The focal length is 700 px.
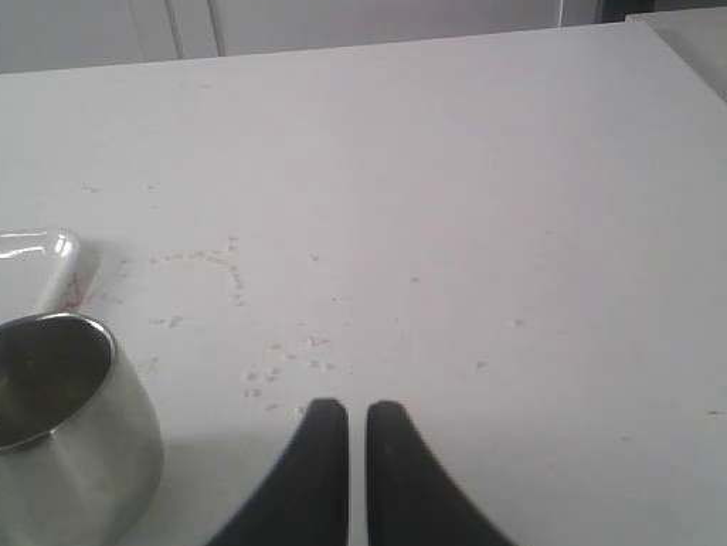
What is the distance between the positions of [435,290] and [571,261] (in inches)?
3.34

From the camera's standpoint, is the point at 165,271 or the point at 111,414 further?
the point at 165,271

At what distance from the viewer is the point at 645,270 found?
408 mm

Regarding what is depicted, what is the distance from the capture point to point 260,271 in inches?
16.53

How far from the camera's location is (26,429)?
0.924 feet

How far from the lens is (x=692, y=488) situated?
29.5 cm

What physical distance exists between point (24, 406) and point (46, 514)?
0.051 metres

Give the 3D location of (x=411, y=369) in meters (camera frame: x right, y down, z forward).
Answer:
(0.024, 0.048, 0.352)

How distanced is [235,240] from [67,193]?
0.153 meters

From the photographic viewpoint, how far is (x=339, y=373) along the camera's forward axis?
0.350 metres

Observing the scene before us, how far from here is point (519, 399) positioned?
13.17 inches

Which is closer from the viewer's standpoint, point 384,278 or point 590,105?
point 384,278

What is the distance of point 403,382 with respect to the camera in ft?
1.130

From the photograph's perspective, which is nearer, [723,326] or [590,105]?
[723,326]

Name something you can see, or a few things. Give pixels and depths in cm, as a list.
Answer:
- shiny steel cup [41,437]: 23.7 cm

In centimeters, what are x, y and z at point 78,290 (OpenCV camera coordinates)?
(-17.0, 1.0, 41.7)

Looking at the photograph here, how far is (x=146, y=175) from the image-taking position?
1.726ft
